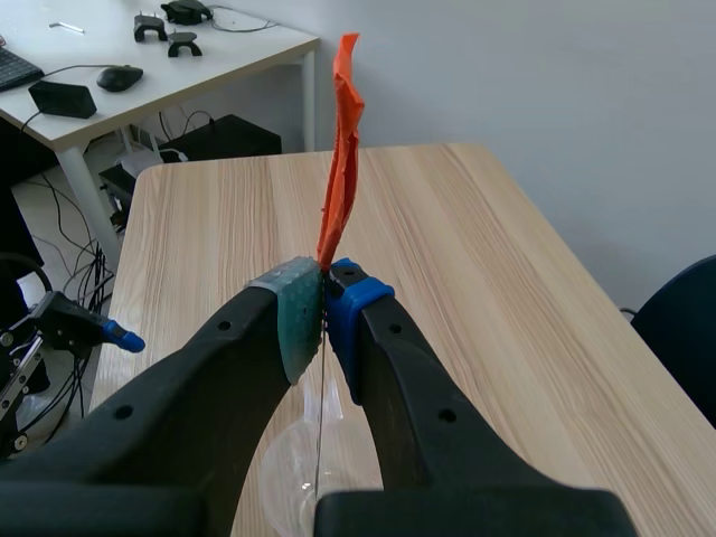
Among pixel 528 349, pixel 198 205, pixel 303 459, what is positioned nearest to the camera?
pixel 303 459

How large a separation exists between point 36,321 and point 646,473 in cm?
54.2

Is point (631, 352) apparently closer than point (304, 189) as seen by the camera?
Yes

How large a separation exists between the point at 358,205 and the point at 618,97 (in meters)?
0.506

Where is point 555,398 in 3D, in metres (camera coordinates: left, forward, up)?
(-0.197, 0.449, -0.137)

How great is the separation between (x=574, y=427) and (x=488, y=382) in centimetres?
9.2

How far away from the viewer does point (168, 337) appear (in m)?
0.483

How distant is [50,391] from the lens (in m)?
1.032

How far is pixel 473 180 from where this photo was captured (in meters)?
0.721

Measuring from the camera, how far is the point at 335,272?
115mm

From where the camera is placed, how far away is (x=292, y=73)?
3.773 ft

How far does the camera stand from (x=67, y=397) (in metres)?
1.029

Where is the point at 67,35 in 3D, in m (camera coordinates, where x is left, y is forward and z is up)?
(0.728, 1.056, 0.566)

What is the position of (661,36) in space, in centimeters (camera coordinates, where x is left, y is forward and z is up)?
(-46.5, 67.7, 36.1)

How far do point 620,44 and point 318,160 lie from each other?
0.538m

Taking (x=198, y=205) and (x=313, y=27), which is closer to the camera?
(x=198, y=205)

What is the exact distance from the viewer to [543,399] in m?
0.449

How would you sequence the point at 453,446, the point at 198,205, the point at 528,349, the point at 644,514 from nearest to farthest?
the point at 453,446
the point at 644,514
the point at 528,349
the point at 198,205

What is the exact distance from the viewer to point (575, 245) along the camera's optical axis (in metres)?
0.962

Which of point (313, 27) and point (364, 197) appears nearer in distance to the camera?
point (364, 197)

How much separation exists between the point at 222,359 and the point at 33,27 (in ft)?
4.702

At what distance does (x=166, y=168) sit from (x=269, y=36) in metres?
0.589

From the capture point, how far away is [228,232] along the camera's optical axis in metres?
0.606
